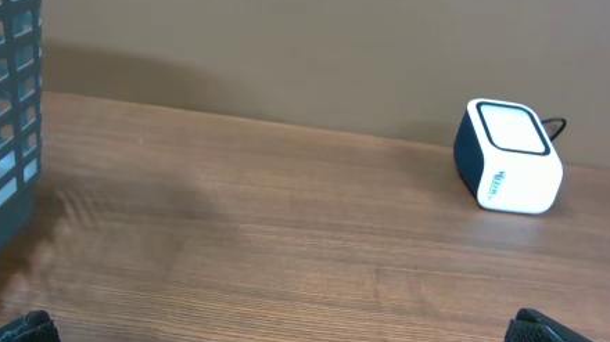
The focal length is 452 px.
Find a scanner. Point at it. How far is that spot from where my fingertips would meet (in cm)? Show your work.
Where the fingertips would meet: pixel (281, 334), depth ≈ 9.5 cm
Scanner: pixel (509, 155), depth ≈ 47.7 cm
Forward = object depth - fingertip depth = 47.7 - 9.5 = 38.2 cm
Right of the fingertips ≈ 23.9 cm
Down from the fingertips ≈ -5.5 cm
Straight-line distance = √(forward² + right² + down²) = √(38.2² + 23.9² + (-5.5)²) = 45.4 cm
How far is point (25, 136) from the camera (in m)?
0.33
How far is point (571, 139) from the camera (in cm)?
62.7
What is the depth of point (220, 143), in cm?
55.0
